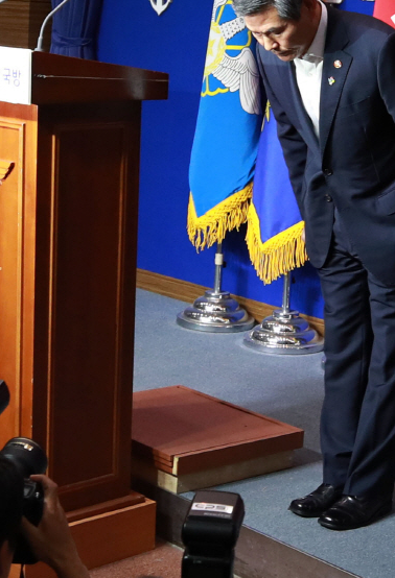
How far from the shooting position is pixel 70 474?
2829mm

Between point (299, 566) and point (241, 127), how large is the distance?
8.04 feet

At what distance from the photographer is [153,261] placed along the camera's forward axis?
562 centimetres

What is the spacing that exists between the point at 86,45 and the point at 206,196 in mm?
1241

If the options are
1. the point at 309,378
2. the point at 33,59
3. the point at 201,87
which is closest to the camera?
the point at 33,59

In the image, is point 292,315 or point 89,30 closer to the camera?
point 292,315

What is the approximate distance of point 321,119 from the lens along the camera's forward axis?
109 inches

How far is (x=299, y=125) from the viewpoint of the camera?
288 centimetres

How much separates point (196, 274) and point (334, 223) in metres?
2.54

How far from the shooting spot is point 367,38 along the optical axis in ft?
8.77

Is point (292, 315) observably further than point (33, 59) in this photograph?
Yes

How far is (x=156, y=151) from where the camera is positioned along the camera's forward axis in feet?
18.1

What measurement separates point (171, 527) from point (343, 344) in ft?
2.28

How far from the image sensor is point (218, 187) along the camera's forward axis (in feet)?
16.0

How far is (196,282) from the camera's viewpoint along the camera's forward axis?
5434 mm

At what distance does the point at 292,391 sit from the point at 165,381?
461 millimetres

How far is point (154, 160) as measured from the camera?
5.53 m

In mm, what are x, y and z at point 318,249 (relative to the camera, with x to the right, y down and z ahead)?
(316, -103, 2936)

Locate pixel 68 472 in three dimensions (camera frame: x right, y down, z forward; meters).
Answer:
(-0.32, 0.46, 2.82)

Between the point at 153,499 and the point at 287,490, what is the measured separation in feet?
1.24

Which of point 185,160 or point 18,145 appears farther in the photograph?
point 185,160

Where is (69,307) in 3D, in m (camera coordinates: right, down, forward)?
(-0.31, 0.04, 2.73)

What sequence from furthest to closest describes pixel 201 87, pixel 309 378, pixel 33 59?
pixel 201 87
pixel 309 378
pixel 33 59
